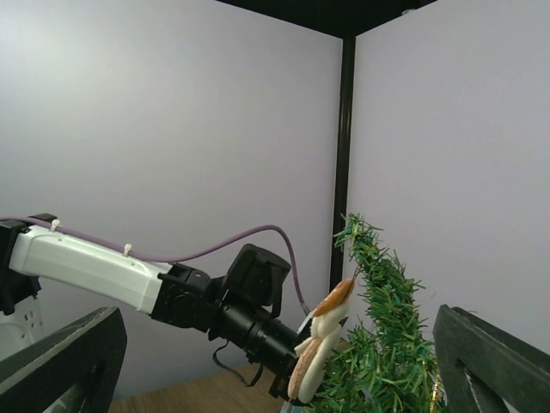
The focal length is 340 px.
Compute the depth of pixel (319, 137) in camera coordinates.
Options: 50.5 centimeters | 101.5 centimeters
101.5 centimeters
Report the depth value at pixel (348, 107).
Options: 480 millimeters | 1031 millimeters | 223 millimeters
1031 millimeters
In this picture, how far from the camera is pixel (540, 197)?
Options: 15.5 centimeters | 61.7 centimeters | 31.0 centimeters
61.7 centimeters
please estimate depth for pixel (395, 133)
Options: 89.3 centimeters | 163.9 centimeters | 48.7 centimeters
89.3 centimeters
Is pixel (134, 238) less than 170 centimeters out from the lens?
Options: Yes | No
Yes
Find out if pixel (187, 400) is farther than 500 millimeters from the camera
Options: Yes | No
Yes
